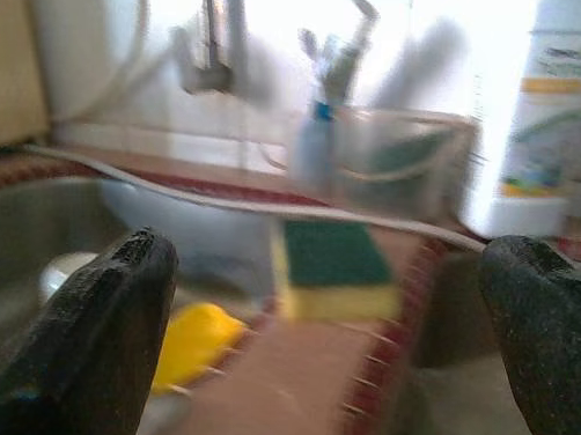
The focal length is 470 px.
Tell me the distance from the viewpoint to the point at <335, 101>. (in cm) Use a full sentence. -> From the viewpoint of this photo, the point at <335, 101> is 45.9 centimetres away.
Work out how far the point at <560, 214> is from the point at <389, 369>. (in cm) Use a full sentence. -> The distance of the point at <560, 214> from the point at <389, 369> is about 24.5 centimetres.
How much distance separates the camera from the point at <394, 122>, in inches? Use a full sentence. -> From the lens, the point at <394, 122> is about 15.5 inches away.
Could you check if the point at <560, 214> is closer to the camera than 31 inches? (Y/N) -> Y
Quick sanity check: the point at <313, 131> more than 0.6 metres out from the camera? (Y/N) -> N
